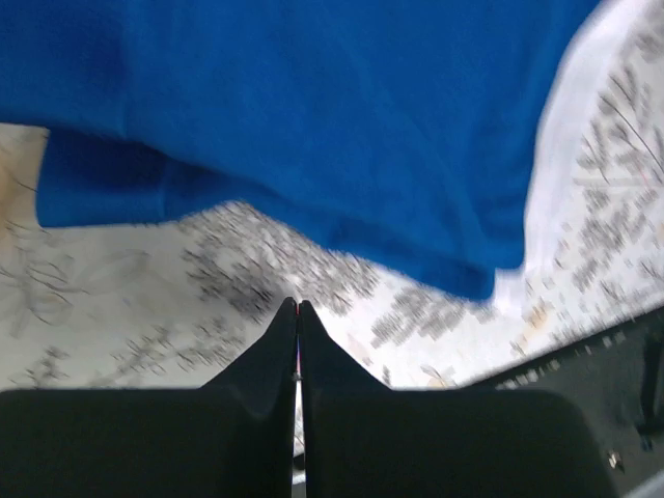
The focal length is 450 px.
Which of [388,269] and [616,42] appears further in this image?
[616,42]

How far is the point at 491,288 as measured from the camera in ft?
0.615

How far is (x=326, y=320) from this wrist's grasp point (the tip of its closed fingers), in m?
0.016

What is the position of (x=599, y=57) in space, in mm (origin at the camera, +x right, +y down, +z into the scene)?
(115, -83, 199)

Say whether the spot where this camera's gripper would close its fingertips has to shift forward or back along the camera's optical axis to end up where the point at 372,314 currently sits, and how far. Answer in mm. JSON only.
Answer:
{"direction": "forward", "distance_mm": 22}

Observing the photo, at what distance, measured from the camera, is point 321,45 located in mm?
130

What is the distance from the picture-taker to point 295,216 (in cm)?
14.2

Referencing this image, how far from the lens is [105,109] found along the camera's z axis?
0.110 metres

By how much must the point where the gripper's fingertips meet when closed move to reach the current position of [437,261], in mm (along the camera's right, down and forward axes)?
(50, -16, 21)

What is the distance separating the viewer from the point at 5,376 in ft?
0.381

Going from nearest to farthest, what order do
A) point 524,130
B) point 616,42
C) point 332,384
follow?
point 332,384, point 524,130, point 616,42

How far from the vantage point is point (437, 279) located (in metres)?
0.174

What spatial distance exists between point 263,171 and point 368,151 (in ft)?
0.119

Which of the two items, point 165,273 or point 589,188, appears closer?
point 165,273

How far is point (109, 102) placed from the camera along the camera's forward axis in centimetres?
11.0

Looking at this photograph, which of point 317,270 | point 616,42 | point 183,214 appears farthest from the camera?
point 616,42

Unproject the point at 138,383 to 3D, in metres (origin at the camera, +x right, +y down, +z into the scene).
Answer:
(-0.060, 0.042, 0.134)

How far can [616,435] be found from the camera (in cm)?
26.8

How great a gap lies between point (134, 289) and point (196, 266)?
0.063 feet

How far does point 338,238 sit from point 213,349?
5.5cm

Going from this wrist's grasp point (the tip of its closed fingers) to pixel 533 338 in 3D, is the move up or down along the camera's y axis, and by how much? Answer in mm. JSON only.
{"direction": "down", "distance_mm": 23}

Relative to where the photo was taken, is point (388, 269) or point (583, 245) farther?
point (583, 245)

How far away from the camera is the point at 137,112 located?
0.113 meters

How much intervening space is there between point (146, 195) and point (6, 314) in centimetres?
4.9

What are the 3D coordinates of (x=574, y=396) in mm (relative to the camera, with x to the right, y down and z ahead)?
(128, 79, 242)

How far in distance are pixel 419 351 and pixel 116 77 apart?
14.6 centimetres

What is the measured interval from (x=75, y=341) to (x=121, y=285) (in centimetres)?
2.1
